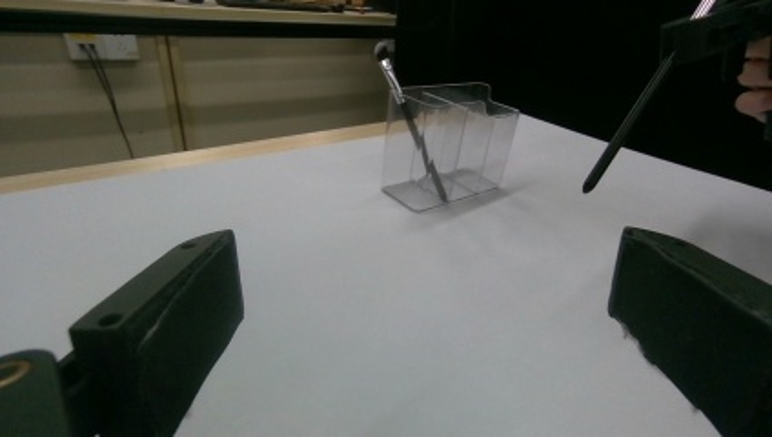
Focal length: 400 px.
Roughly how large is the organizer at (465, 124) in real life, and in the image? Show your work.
Real size: about 12.2 cm
Edge pixels: (450, 84), (450, 201)
Size in the image = 201 - 84 = 117 px
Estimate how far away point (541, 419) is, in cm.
19.6
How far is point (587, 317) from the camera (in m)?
0.266
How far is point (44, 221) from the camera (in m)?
0.300
